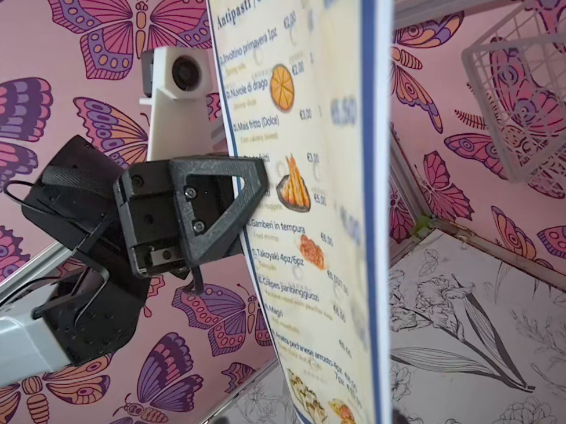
From the look of it, the spot at pixel (x=271, y=386) is 71.4 cm from the camera.
From the look of it, the spot at pixel (x=559, y=79) is 37.7 cm from the camera.
From the look of it, the spot at pixel (x=457, y=337) is 55.8 cm from the camera.
From the look of it, the spot at pixel (x=160, y=313) is 75.8 cm from the camera.
